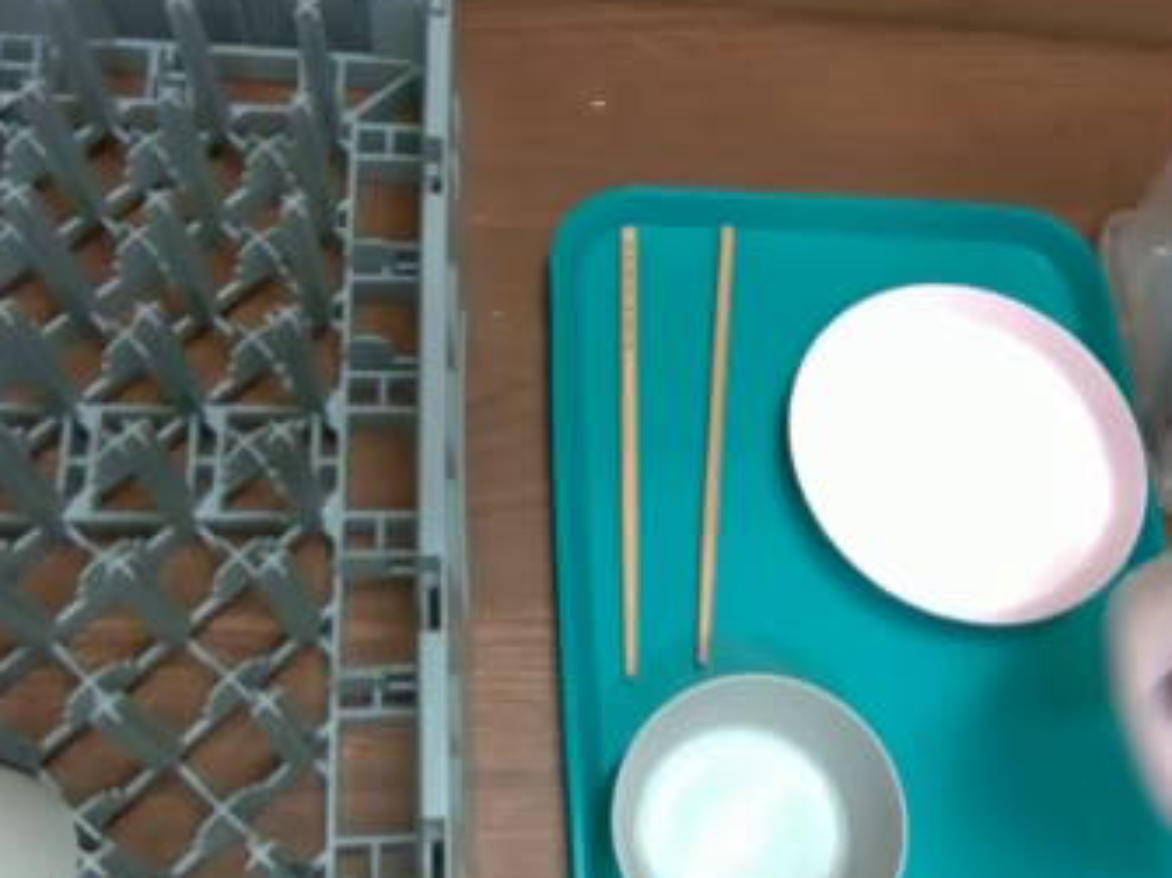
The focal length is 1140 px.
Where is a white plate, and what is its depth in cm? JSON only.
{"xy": [963, 432], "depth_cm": 58.2}
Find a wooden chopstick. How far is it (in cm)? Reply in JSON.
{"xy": [722, 348], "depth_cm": 57.4}
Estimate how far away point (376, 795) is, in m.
0.470
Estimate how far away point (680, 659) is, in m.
0.518
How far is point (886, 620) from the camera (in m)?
0.542
